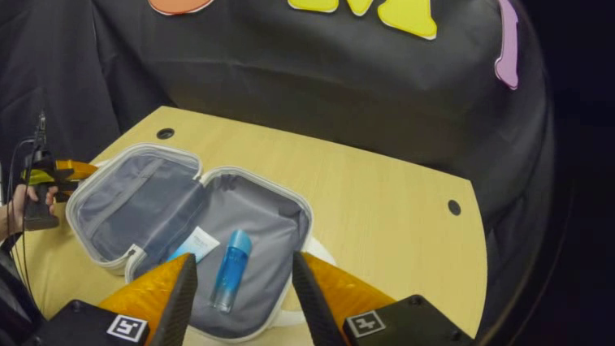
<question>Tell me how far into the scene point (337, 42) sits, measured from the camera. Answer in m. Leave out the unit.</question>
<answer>0.514</answer>
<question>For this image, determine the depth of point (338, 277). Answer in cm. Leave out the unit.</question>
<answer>12.5</answer>
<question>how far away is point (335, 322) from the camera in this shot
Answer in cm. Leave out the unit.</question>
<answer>8.6</answer>
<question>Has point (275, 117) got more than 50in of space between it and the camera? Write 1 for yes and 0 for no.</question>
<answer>0</answer>
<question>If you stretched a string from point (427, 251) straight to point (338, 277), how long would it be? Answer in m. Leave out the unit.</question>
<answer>0.437</answer>
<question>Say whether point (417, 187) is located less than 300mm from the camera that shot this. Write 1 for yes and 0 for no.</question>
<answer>0</answer>
